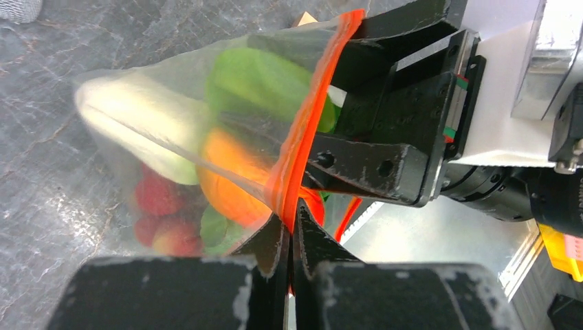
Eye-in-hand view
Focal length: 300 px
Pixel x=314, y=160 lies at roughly 15.0 cm from the camera.
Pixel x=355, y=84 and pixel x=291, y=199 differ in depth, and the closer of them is pixel x=291, y=199.
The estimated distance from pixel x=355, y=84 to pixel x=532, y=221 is 81.4 cm.
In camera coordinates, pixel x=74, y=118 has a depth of 29.8 cm.
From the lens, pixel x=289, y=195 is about 11.6 cm away.
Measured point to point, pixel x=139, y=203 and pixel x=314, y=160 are 25.5 cm apart.
